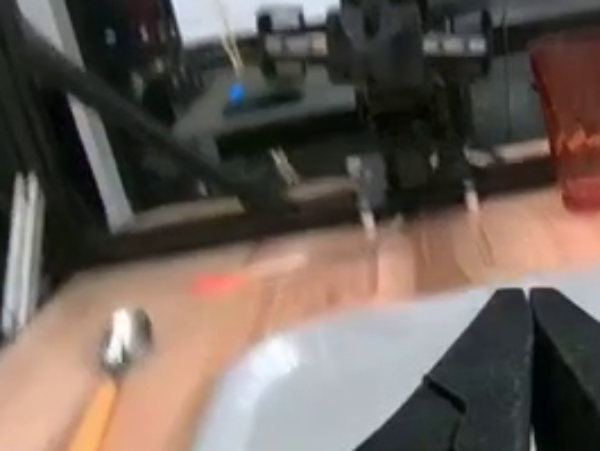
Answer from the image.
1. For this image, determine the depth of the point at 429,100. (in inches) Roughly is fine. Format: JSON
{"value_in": 28}
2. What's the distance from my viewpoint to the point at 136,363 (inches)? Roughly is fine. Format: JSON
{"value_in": 23}
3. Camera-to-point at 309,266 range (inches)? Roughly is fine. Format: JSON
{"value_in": 27}
